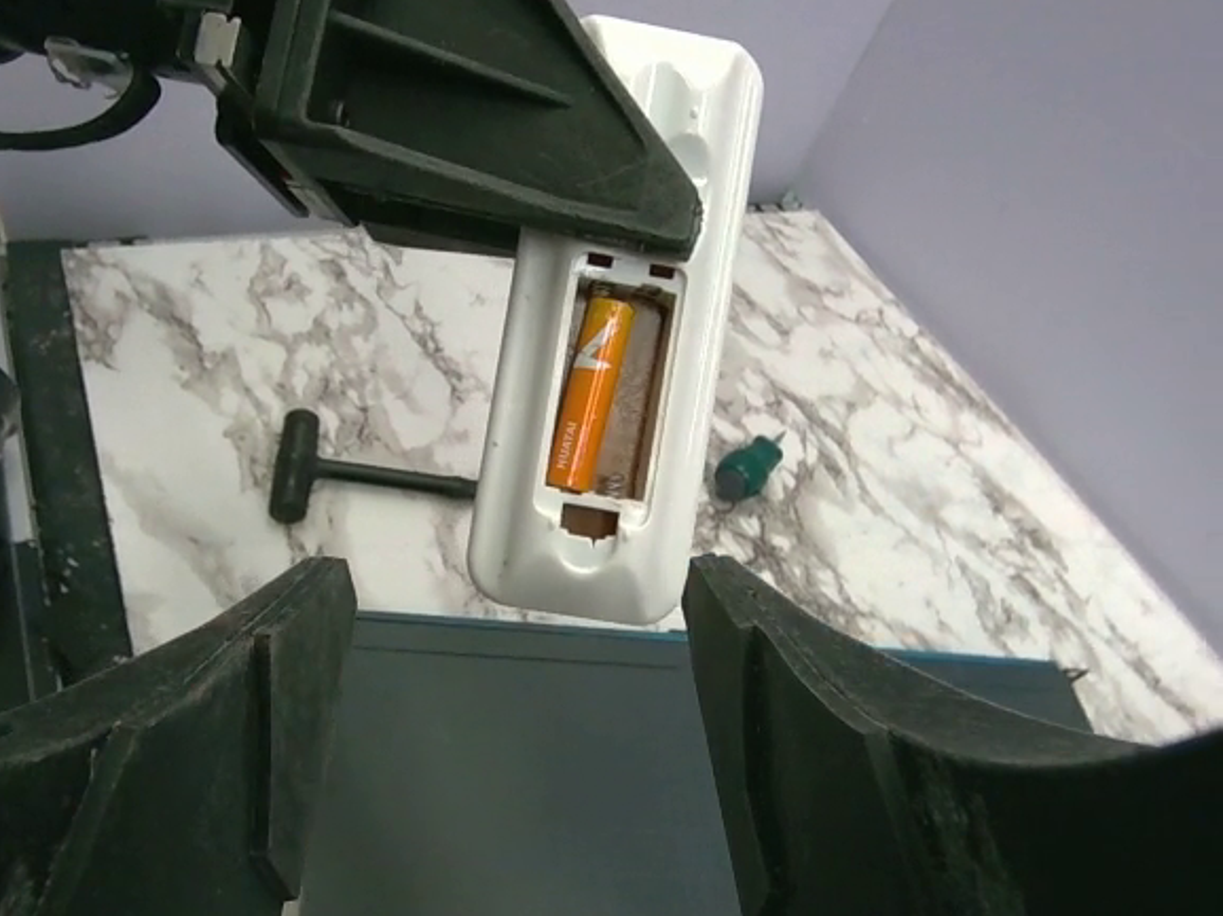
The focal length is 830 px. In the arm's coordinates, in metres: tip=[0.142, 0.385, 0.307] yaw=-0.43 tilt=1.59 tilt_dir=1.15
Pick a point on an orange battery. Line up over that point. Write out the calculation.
Orange battery: pixel (591, 388)
Going straight down, the gripper lands at: (368, 911)
Offset right in the image ≈ 0.013 m
Offset up in the image ≈ 0.046 m
Image right, in the arm's axes = (cos(yaw), sin(yaw)) = (cos(-0.43), sin(-0.43)) = (0.909, -0.417)
Image up, in the arm's axes = (-sin(yaw), cos(yaw)) = (0.417, 0.909)
Move = offset right × image right + offset up × image up = 0.013 × (0.909, -0.417) + 0.046 × (0.417, 0.909) = (0.031, 0.036) m
Goal = tip + move = (0.142, 0.385) + (0.031, 0.036) = (0.173, 0.421) m
Length of the move = √(0.031² + 0.036²) = 0.048 m
Lined up before the move (within 0.02 m)? 0.048 ≥ 0.02, so no
